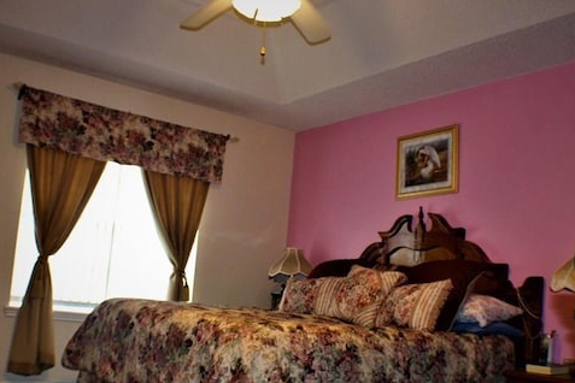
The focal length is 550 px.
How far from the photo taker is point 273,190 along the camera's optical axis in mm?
5607

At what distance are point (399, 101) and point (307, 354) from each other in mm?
2924

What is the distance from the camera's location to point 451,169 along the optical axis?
4.23 metres

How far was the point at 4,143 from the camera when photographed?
4.19 metres

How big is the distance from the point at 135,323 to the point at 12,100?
7.76ft

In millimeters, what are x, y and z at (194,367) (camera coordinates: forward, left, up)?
(2281, 395, -751)

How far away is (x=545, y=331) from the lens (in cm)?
342

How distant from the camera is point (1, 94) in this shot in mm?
4211

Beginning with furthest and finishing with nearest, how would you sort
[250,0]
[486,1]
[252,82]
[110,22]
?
1. [252,82]
2. [110,22]
3. [486,1]
4. [250,0]

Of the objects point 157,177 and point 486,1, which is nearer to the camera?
point 486,1

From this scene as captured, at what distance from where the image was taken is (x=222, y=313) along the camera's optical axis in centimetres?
272

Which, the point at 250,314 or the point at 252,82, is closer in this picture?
the point at 250,314

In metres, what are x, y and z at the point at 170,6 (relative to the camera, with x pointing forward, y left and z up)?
(4.09, 0.87, 1.37)

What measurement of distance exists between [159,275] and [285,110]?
1.89 metres

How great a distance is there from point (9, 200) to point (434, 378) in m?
3.35

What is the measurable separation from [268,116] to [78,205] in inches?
77.5

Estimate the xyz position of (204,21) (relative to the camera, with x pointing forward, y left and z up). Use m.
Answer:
(3.05, 0.46, 0.94)

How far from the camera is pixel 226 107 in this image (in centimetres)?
517

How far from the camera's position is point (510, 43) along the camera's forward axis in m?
3.49

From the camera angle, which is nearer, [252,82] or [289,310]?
[289,310]

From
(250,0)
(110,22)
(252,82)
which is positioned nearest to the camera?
(250,0)

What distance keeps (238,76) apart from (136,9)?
39.0 inches

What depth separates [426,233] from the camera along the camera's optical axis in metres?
4.10
